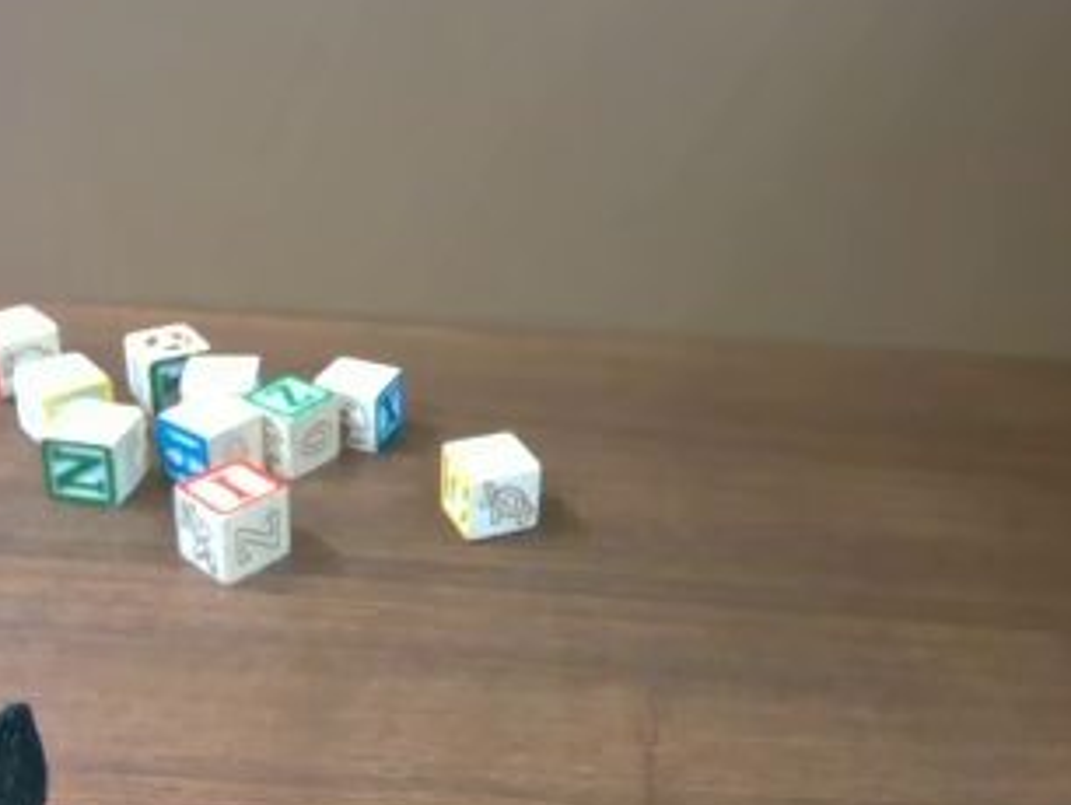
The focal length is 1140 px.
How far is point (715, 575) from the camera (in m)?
0.438
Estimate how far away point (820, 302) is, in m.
0.651
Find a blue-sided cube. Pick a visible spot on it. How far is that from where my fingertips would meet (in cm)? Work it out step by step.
Where the fingertips would meet: pixel (588, 778), depth ≈ 9.5 cm
Blue-sided cube: pixel (204, 449), depth ≈ 44.3 cm
Ahead = object depth - fingertip depth = 44.3 - 9.5 = 34.8 cm
Right of the fingertips ≈ -15.1 cm
Down from the fingertips ≈ 0.0 cm
Straight-line distance = √(ahead² + right² + down²) = √(34.8² + (-15.1)² + 0.0²) = 37.9 cm
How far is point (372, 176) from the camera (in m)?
0.607
